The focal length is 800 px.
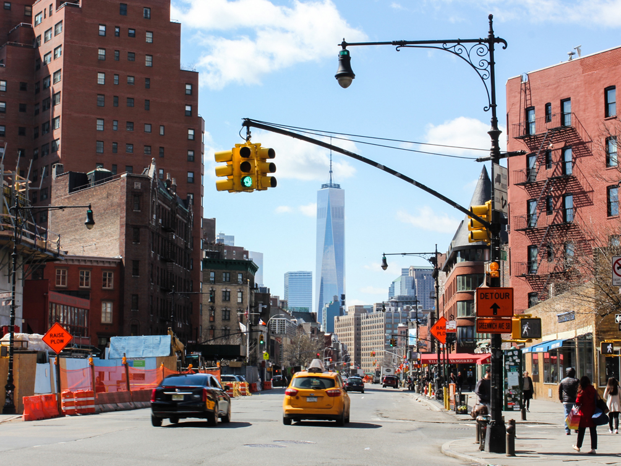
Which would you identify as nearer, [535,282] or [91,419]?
[91,419]

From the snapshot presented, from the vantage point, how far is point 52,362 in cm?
3473

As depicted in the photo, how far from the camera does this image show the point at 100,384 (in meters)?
39.0

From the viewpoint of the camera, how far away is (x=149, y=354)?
53449 millimetres

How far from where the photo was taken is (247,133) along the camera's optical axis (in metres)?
17.1

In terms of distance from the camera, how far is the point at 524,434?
2208 cm

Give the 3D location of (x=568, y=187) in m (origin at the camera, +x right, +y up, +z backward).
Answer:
(17.85, 3.17, -55.52)

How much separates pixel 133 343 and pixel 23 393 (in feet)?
70.9

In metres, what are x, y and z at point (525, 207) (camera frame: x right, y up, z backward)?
(15.83, 1.91, -59.00)

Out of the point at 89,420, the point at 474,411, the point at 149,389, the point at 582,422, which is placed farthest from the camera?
the point at 149,389

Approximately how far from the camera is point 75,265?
7265 cm

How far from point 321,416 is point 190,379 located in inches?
154

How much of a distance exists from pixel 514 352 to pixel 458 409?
10.7ft

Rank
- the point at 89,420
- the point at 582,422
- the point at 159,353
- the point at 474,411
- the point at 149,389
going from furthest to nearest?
the point at 159,353, the point at 149,389, the point at 89,420, the point at 474,411, the point at 582,422

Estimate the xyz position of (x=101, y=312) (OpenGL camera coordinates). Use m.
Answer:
(-19.27, -7.36, -73.60)

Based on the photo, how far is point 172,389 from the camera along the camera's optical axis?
72.4 feet

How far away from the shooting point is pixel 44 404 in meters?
27.3

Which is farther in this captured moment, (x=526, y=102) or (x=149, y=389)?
(x=526, y=102)

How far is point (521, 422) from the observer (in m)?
27.3

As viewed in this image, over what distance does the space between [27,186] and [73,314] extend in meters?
13.2

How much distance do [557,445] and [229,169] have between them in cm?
1002

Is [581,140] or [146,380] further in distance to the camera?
[581,140]

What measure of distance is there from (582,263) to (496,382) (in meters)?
22.7
